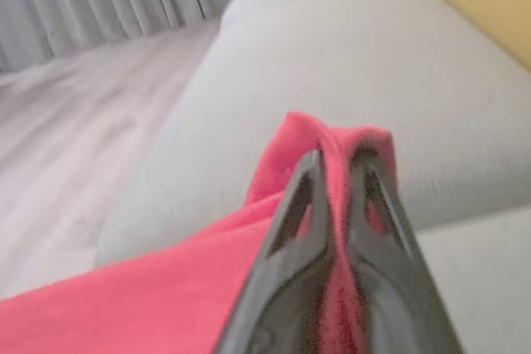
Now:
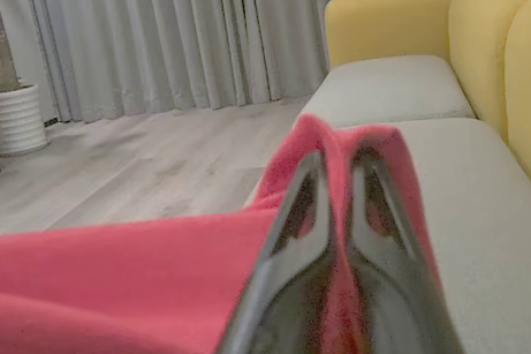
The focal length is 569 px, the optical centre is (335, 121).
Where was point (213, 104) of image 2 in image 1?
[145, 31]
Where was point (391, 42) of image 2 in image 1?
out of view
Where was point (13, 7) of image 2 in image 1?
out of view
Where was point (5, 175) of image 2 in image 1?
out of view
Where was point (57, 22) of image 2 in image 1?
out of view
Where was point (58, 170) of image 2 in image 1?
out of view
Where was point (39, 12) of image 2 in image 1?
out of view
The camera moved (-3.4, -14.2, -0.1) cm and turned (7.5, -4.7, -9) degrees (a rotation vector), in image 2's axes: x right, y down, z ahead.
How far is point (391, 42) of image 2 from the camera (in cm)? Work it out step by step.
Match in image 1: out of view, so can't triangulate
Estimated depth ≈ 270.7 cm
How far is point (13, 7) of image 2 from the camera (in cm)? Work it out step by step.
Match in image 1: out of view, so can't triangulate
Estimated depth ≈ 356.4 cm
